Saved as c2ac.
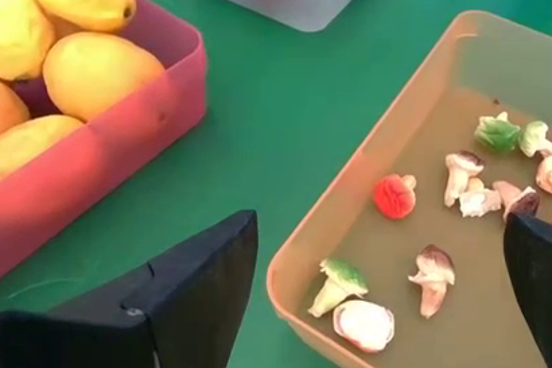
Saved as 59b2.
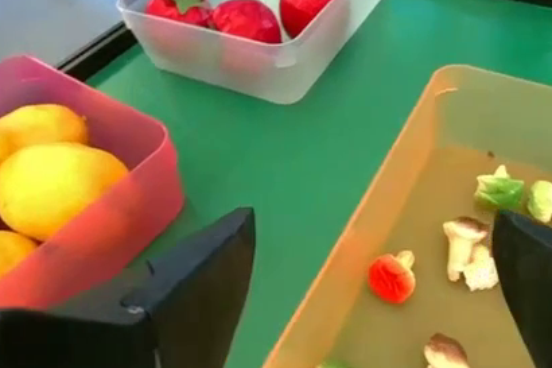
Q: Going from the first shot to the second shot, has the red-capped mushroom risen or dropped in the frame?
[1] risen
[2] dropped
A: [2] dropped
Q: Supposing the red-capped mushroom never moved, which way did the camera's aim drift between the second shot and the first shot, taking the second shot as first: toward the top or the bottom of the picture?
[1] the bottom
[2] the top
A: [1] the bottom
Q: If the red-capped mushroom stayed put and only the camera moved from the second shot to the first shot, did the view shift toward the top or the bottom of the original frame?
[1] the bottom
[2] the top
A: [1] the bottom
